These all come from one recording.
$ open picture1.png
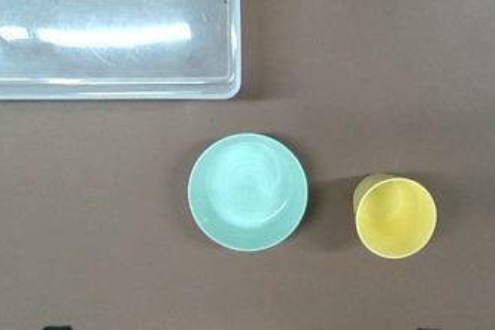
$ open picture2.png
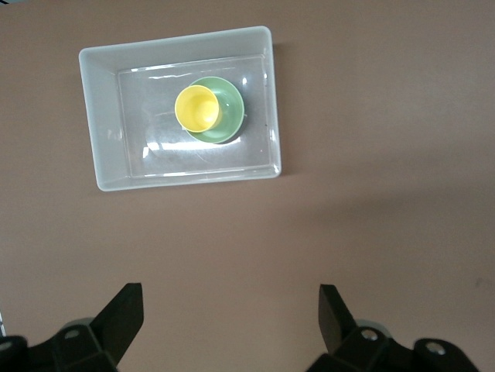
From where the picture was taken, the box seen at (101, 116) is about 54.3 cm away.
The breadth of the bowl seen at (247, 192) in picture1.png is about 12.4 cm.
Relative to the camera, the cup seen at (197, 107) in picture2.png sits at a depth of 51.8 cm.
